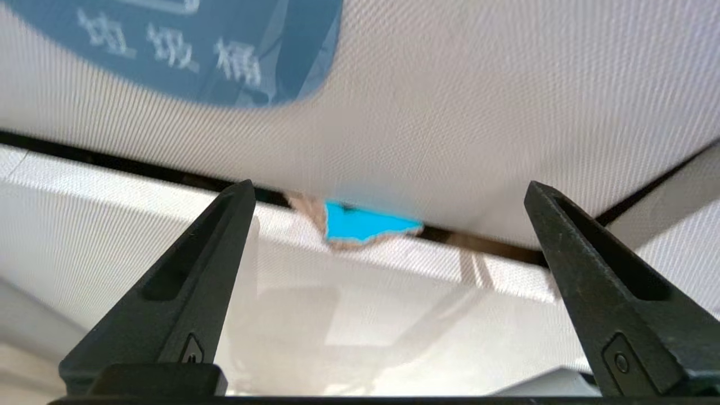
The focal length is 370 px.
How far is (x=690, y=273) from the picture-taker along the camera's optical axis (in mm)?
143

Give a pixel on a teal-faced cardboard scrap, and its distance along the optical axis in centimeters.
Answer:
(360,224), 15.7 centimeters

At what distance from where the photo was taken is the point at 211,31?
0.099 m

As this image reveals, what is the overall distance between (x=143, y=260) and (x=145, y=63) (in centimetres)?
12.5

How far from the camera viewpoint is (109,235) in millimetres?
182

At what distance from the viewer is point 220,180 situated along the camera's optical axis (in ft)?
0.518

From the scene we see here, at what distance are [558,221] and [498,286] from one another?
0.080m

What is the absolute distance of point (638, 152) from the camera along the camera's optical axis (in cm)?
11.1

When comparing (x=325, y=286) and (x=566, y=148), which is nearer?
(x=566, y=148)

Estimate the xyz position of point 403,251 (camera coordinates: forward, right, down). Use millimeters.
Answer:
(167, 20, 21)

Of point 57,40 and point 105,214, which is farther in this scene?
point 105,214

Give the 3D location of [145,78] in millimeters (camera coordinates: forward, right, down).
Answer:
(116, -67, -40)

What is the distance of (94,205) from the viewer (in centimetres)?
15.9

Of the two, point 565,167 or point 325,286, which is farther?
point 325,286

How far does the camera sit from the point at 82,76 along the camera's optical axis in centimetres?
11.8

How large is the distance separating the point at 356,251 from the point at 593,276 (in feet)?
0.321

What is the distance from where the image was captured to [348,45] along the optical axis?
97 millimetres

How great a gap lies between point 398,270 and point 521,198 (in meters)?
0.063
